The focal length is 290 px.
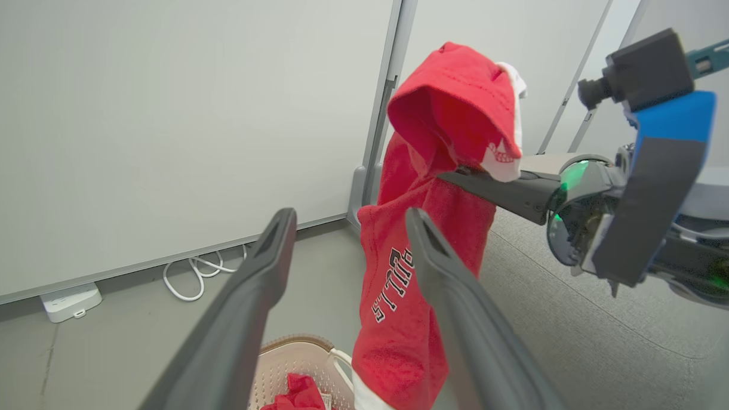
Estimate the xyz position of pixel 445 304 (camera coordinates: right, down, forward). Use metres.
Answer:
(0.018, 0.023, 0.067)

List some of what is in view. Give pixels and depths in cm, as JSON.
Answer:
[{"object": "basket", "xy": [295, 355], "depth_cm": 46.9}]

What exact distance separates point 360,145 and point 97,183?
1.912ft

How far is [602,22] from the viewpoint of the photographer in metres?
1.153

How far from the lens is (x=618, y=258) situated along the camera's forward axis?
0.125 meters

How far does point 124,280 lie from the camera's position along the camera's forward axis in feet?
2.185

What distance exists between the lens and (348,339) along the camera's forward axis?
64.4 centimetres

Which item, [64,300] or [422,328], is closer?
[422,328]

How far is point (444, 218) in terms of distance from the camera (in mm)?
194

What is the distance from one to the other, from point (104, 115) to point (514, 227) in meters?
0.701

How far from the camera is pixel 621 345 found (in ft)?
1.123

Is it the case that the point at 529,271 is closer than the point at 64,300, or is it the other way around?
the point at 529,271

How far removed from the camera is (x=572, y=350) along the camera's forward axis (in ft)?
1.228

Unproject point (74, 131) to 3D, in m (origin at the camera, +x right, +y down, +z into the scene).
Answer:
(-0.472, -0.119, 0.442)

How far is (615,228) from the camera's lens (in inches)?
4.86

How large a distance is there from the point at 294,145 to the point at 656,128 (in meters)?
0.657

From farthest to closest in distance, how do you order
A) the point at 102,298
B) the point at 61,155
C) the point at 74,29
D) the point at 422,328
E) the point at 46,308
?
the point at 102,298 → the point at 46,308 → the point at 61,155 → the point at 74,29 → the point at 422,328

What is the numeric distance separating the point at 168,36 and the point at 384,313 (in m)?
0.549
